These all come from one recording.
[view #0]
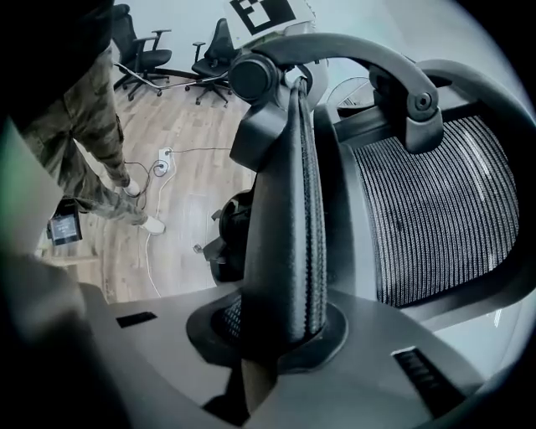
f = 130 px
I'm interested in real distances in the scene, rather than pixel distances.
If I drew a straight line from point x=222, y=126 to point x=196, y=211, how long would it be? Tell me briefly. Roughly 105 cm.
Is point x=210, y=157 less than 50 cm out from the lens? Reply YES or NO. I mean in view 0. NO
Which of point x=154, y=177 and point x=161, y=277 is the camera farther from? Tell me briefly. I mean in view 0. Point x=154, y=177, by depth.
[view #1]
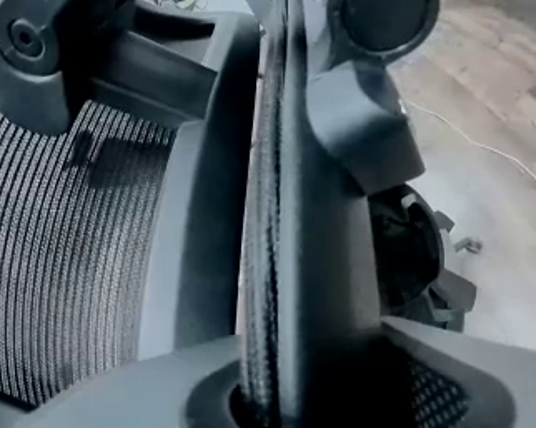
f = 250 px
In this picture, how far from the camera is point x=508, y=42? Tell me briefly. Somewhere near 74 cm.
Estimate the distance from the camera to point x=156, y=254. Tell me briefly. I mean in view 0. Close to 70 cm.
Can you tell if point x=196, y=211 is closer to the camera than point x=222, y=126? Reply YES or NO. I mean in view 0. YES
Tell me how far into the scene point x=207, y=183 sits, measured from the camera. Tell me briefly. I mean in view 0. Estimated at 102 cm.
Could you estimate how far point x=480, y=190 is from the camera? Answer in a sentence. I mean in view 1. Its depth is about 76 cm.
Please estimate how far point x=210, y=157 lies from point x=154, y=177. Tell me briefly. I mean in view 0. About 53 cm.
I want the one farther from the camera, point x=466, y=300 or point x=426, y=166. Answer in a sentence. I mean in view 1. Point x=426, y=166 lies farther out.
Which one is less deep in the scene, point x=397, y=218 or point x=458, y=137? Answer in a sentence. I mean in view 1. Point x=397, y=218 is closest.
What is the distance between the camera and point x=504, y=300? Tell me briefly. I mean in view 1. 60 cm from the camera.
